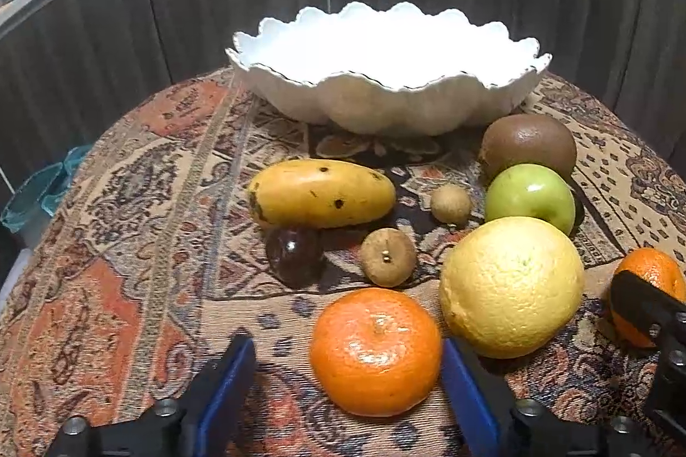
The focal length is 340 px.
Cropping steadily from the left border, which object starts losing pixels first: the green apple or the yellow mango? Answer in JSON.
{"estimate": "the yellow mango"}
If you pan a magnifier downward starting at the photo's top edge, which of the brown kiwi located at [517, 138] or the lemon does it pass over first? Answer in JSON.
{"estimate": "the brown kiwi"}
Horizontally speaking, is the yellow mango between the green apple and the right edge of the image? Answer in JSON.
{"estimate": "no"}
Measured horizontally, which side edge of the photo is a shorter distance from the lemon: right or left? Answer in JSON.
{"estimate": "right"}
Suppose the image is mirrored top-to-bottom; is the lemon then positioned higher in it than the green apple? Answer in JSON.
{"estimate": "yes"}
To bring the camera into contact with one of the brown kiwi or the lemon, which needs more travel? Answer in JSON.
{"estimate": "the brown kiwi"}
